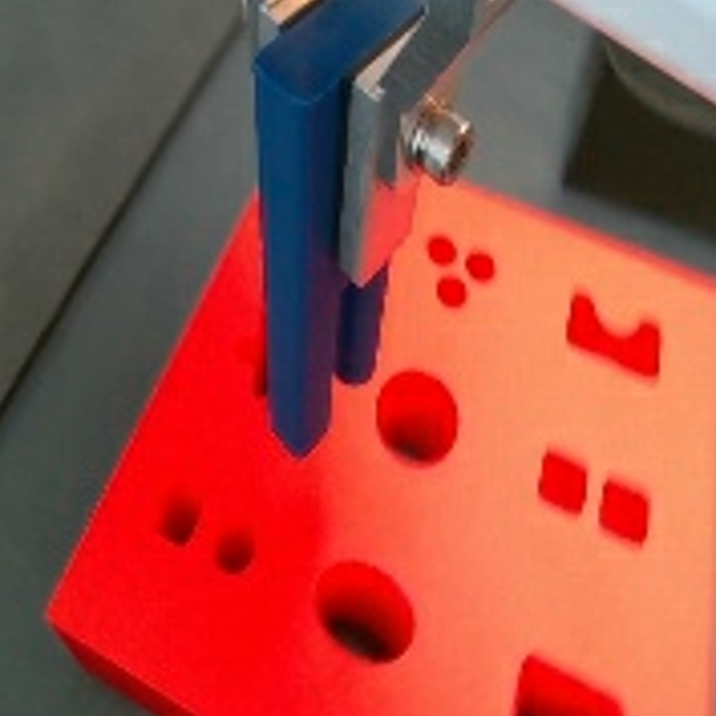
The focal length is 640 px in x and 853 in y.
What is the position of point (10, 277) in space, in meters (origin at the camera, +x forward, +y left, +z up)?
(0.314, 0.182, 0.032)

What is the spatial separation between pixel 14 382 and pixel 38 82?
0.127 meters

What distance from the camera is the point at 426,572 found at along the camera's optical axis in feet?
0.809

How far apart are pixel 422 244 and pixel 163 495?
0.155m

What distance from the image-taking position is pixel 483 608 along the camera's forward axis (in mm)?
243

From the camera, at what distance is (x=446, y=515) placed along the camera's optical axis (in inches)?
10.16

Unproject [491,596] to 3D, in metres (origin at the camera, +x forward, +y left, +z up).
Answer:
(0.245, -0.050, -0.067)

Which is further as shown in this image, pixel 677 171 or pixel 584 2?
pixel 677 171

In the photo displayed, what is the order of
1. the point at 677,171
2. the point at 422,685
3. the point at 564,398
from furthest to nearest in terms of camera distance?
the point at 677,171 > the point at 564,398 > the point at 422,685

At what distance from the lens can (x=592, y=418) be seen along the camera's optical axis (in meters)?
0.284

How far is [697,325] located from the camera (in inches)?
12.27

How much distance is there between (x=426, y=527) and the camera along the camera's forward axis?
0.836ft

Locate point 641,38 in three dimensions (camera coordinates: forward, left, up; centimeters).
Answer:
(6.9, -3.0, 2.5)

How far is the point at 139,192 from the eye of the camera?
15.26 inches

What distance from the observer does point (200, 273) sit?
36.4 cm

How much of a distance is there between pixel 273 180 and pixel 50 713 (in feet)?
0.721

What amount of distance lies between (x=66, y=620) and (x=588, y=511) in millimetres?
205

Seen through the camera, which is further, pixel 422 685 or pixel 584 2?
pixel 422 685

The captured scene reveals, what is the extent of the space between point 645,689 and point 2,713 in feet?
0.827

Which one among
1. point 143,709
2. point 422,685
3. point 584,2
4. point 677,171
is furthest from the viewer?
point 677,171

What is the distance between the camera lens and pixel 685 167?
384 mm

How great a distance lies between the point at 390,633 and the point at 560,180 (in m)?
0.262

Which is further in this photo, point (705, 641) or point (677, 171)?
point (677, 171)
